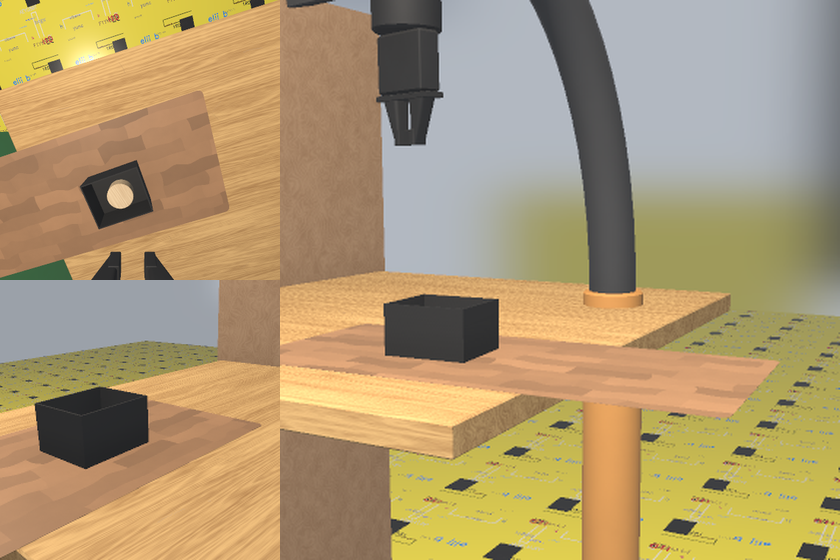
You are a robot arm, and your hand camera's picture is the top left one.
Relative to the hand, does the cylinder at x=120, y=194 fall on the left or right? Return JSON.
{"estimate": "left"}

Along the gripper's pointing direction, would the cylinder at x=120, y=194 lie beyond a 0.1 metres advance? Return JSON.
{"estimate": true}

